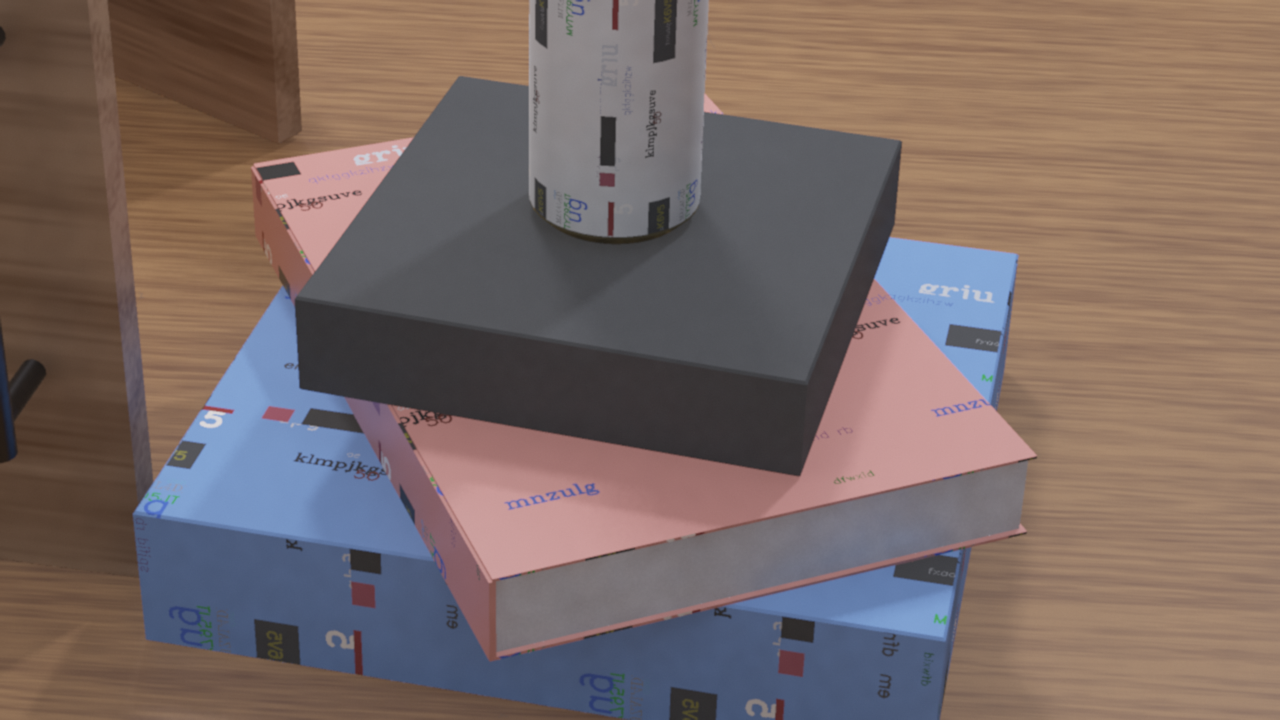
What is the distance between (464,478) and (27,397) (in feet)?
0.449

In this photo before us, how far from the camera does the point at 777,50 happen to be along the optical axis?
3.757 feet

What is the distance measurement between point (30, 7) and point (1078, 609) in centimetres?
37.0

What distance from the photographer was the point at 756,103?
1101mm

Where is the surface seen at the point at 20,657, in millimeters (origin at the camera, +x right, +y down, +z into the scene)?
(-189, 91, 781)

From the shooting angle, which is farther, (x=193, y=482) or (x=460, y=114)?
(x=460, y=114)

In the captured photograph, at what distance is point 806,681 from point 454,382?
13.4cm

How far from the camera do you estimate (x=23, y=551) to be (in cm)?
81.3

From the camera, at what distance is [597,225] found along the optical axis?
2.530ft

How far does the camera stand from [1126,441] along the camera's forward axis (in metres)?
0.893

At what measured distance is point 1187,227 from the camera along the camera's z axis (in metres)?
1.021

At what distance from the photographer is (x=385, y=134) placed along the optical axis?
106.9 cm

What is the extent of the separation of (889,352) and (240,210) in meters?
0.327

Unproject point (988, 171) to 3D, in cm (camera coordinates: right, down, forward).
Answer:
(14.4, -7.8, 105.5)

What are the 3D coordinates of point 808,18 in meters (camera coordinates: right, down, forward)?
(0.077, -0.156, 1.174)

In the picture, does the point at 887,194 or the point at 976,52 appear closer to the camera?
the point at 887,194

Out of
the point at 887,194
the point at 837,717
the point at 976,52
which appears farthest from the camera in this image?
the point at 976,52

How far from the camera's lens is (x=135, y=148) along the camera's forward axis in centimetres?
105.3

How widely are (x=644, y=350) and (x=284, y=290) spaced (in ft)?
0.611

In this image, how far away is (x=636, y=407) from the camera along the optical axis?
0.738m

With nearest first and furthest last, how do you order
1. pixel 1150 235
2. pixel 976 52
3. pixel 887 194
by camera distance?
pixel 887 194
pixel 1150 235
pixel 976 52

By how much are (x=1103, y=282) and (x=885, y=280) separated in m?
0.136

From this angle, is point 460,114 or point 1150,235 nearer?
point 460,114
